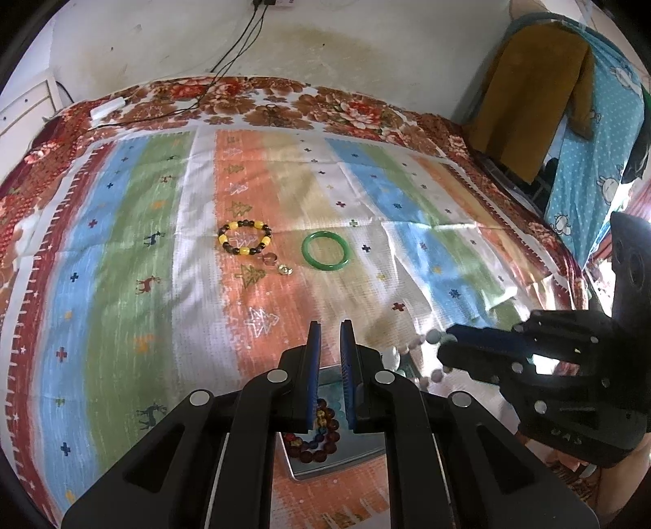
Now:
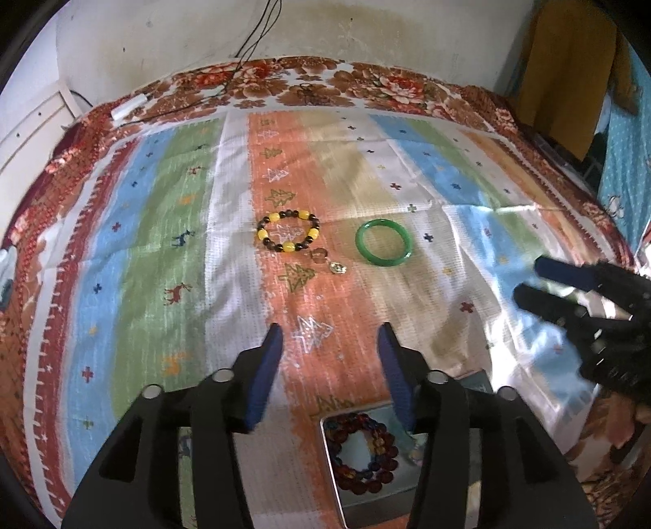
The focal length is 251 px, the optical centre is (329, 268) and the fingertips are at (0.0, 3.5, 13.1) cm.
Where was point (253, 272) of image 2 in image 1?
[213, 270]
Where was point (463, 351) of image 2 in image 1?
[394, 343]
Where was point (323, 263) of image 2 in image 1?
[273, 265]
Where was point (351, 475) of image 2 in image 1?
[298, 443]
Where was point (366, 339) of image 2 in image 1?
[307, 329]
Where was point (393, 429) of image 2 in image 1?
[332, 404]
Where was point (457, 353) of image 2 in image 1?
[388, 344]
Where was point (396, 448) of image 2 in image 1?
[337, 421]
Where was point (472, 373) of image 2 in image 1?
[402, 361]
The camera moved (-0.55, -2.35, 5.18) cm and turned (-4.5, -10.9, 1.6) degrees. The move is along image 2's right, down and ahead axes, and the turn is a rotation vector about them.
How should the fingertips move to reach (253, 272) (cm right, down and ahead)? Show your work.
Match in image 1: (213, 270)
Lens distortion: small
Corrected for the turn = (213, 270) rotated by (4.5, 10.9, -1.6) degrees = (267, 253)
Shift in y = 253 − 272 = -19 px
Pixels from centre = 253 − 268 = -15 px
Depth = (focal length × move down − pixels from centre × move ahead) ÷ shift = (251 × (-2.35) − (-15) × 5.18) ÷ (-19) = (-589.85 − (-77.7)) ÷ (-19) = -512.15 ÷ (-19) = 27.0 cm
Right of the camera ≈ -8.4 cm
Down from the camera ≈ 0.4 cm
From the fingertips = (right, down, depth) − fingertips = (-8.4, 0.4, 27.0) − (0.0, 3.5, 13.1) = (-8.4, -3.1, 13.9) cm
Would the fingertips close on that exact spot? no
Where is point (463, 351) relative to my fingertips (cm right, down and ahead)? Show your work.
Match in image 1: (394, 343)
Lens distortion: too large to triangulate
Depth ≈ 23.9 cm
Right of the camera ≈ 14.9 cm
Down from the camera ≈ 9.2 cm
From the fingertips = (right, down, depth) − fingertips = (14.9, 9.2, 23.9) − (0.0, 3.5, 13.1) = (14.9, 5.7, 10.8) cm
Would the fingertips close on that exact spot? no
